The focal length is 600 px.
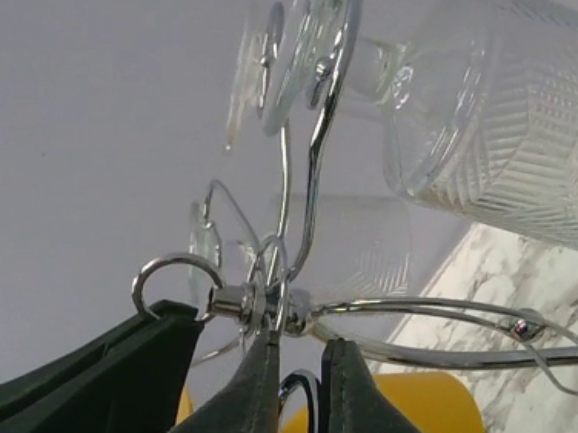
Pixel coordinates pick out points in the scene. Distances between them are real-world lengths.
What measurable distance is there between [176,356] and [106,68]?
45.7 cm

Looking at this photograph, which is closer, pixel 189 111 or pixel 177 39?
pixel 177 39

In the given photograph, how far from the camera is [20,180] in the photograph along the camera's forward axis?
703mm

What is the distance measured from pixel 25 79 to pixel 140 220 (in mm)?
199

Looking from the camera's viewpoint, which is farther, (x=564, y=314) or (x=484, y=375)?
(x=484, y=375)

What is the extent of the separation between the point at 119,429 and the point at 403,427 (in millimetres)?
164

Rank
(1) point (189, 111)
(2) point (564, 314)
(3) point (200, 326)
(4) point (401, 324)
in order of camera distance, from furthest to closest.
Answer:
(4) point (401, 324) → (1) point (189, 111) → (2) point (564, 314) → (3) point (200, 326)

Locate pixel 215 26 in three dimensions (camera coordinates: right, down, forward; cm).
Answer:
(-6.7, -17.6, 59.0)

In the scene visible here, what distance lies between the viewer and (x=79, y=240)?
762 millimetres

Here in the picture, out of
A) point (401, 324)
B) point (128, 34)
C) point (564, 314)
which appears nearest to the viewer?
point (564, 314)

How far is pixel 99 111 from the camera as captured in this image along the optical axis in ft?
2.125

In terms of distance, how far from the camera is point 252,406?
3.90 inches

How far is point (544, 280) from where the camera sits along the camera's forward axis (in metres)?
0.566

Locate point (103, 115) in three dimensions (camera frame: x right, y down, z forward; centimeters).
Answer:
(-19.0, -10.2, 65.2)

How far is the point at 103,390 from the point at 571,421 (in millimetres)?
419

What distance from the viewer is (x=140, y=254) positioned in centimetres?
77.9

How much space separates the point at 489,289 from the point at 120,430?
520mm

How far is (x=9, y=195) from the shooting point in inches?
28.19

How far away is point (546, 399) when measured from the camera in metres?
0.516

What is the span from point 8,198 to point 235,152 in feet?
0.886

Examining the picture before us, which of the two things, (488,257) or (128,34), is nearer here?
(128,34)

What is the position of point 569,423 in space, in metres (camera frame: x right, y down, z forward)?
(0.240, 0.176, 0.481)

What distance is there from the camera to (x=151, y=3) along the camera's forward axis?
57.7 cm
